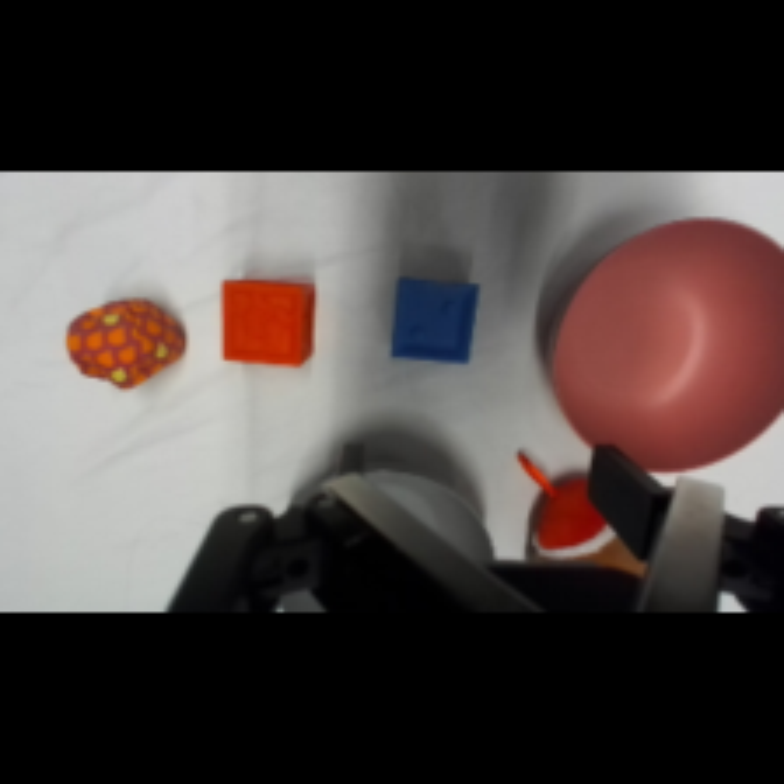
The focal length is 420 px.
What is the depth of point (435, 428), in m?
0.368
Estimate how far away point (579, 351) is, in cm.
34.7
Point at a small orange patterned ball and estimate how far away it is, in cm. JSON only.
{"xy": [120, 344], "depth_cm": 29.6}
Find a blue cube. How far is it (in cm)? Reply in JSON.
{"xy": [435, 323], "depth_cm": 30.0}
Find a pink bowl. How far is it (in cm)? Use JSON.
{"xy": [670, 355], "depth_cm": 34.9}
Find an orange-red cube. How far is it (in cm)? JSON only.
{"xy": [264, 323], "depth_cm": 29.8}
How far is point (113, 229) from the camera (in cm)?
32.9
